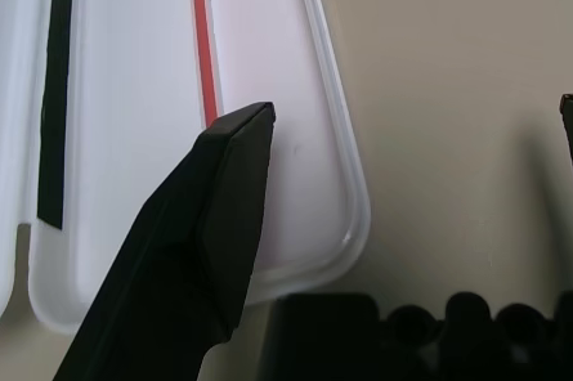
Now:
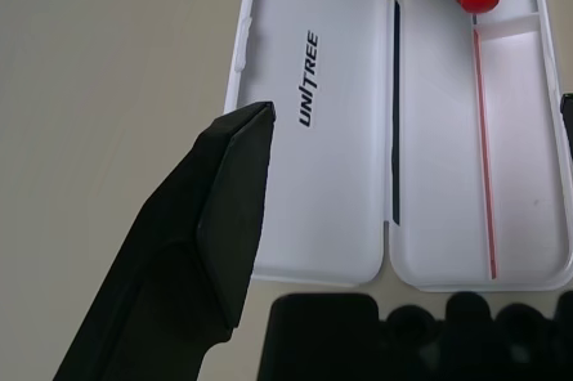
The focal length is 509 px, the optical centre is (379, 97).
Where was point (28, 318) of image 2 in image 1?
out of view
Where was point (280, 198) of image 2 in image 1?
out of view
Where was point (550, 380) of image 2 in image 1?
on the gripper
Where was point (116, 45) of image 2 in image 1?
out of view
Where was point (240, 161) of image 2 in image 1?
on the gripper
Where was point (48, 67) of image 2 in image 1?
out of view
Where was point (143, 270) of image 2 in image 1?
on the gripper
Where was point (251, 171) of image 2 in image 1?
on the gripper
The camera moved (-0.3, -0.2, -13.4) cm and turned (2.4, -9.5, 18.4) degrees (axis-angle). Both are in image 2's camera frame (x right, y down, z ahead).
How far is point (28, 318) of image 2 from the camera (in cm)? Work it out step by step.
In image 1: out of view, so can't triangulate
Estimated depth ≈ 32.7 cm
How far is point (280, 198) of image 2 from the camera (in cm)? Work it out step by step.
In image 1: out of view, so can't triangulate
Estimated depth ≈ 22.5 cm
